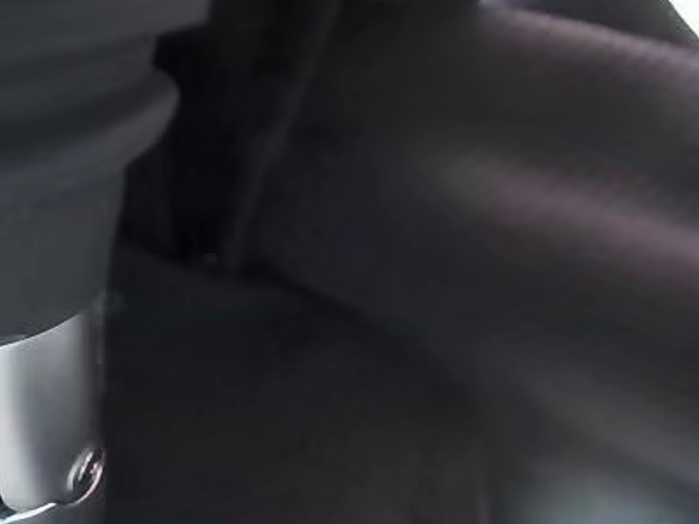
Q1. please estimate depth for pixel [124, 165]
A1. I'd estimate 5.8 centimeters.

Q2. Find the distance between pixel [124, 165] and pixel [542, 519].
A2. Estimated: 10.7 centimeters.

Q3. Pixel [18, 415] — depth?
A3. It's roughly 6.4 centimeters from the lens.

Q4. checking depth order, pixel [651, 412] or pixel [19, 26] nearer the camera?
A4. Closer: pixel [19, 26]

